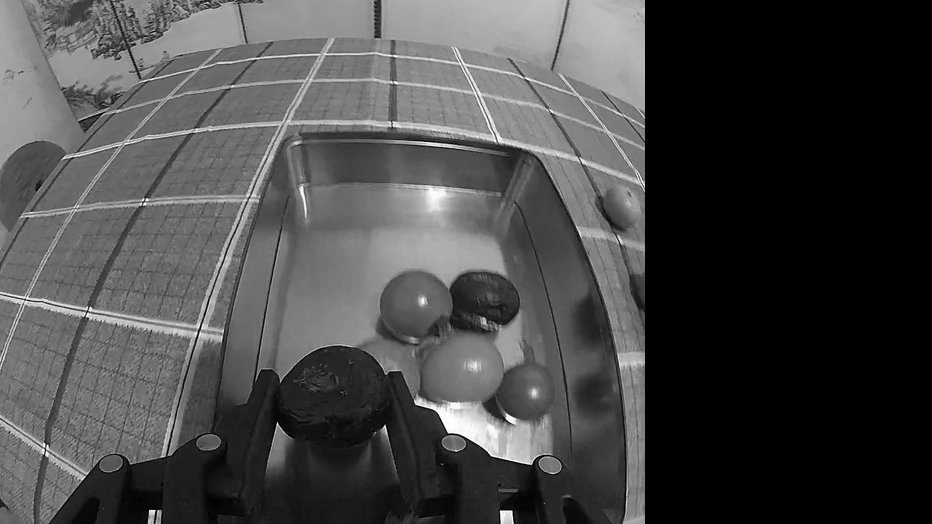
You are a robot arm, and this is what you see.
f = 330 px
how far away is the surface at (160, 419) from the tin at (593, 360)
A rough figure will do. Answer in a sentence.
The direct distance between the tin at (593, 360) and the surface at (160, 419) works out to 23 cm.
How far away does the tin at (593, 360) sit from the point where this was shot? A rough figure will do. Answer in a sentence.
The camera sees the tin at (593, 360) at a depth of 12 cm.
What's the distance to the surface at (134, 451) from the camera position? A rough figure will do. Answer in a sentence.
The camera sees the surface at (134, 451) at a depth of 14 cm.
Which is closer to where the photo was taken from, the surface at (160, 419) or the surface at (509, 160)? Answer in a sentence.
Between the surface at (160, 419) and the surface at (509, 160), the one that comes first in depth is the surface at (160, 419).
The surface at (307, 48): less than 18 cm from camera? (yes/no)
no
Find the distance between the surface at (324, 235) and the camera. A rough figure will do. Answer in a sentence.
The surface at (324, 235) has a depth from the camera of 21 cm.
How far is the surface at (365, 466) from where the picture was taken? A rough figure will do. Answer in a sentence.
Along the camera's viewing axis, the surface at (365, 466) is 13 cm out.
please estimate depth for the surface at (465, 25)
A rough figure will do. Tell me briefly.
The depth of the surface at (465, 25) is 63 cm.
